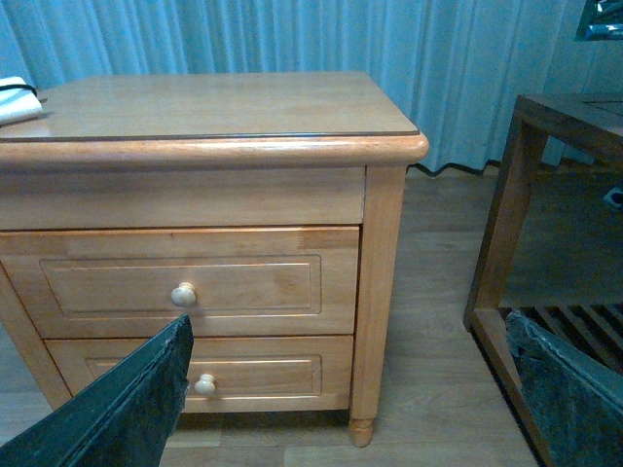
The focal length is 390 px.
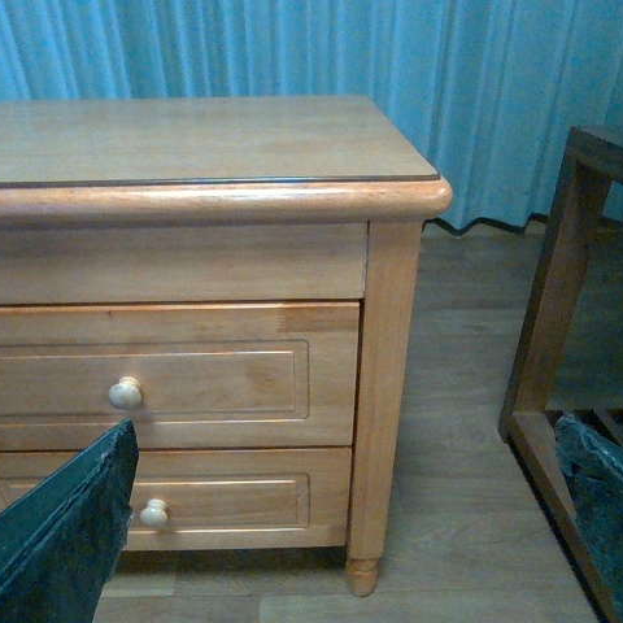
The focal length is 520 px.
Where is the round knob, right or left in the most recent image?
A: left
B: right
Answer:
A
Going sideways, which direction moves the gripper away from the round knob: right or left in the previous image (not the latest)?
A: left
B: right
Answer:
B
